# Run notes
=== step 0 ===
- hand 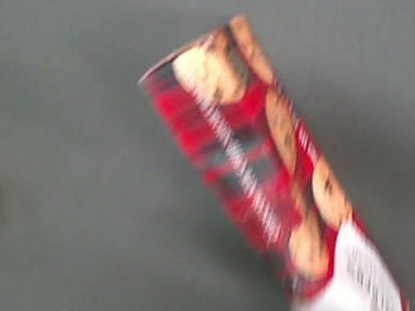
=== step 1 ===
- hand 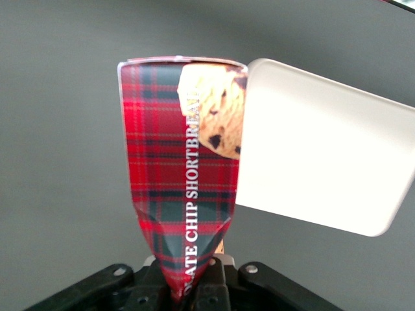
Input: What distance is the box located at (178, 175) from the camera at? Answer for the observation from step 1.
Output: About 9.0 cm from the camera.
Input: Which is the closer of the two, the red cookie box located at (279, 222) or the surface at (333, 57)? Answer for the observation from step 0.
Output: The red cookie box located at (279, 222) is closest.
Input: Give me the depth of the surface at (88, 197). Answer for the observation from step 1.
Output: I'd say 46.0 cm.
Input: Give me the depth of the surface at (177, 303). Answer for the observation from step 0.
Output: Close to 36.6 cm.
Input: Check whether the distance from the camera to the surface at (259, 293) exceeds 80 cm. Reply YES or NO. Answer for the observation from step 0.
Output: NO
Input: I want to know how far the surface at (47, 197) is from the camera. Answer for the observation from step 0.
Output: I'd say 35.9 cm.
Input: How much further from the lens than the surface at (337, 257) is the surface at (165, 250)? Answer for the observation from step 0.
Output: 8.9 cm.
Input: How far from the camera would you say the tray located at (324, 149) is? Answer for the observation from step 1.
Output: Close to 47.3 cm.
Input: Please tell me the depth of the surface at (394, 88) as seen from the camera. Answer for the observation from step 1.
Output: 45.6 cm, roughly.
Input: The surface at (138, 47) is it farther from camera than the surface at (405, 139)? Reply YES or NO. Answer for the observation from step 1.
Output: NO
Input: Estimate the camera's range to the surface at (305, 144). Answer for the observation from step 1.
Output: About 46.7 cm.
